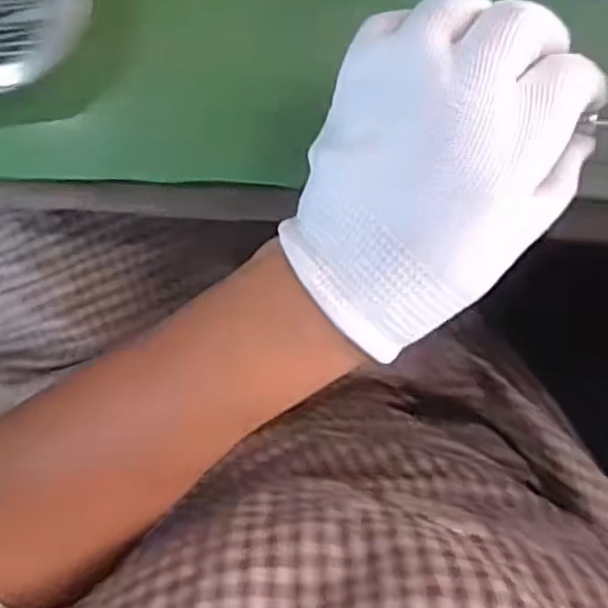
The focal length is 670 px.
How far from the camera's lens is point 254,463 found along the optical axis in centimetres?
39.8

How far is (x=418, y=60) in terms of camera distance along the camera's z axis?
0.696 ft

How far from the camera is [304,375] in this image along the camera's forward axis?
25.4 cm

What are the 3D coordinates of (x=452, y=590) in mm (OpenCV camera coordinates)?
(44, 83, 232)

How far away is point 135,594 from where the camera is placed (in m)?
0.25

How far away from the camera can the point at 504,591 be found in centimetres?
23.4

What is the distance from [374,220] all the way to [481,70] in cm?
5.9

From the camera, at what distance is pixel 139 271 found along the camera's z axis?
43.2 centimetres

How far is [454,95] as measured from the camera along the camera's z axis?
0.683ft

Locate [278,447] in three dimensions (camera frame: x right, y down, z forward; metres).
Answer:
(-0.016, 0.074, 0.399)

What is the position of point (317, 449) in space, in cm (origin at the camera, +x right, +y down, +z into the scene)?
(0.5, 7.3, 39.4)

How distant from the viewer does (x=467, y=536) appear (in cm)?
27.7

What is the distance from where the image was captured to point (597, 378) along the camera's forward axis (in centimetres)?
56.1
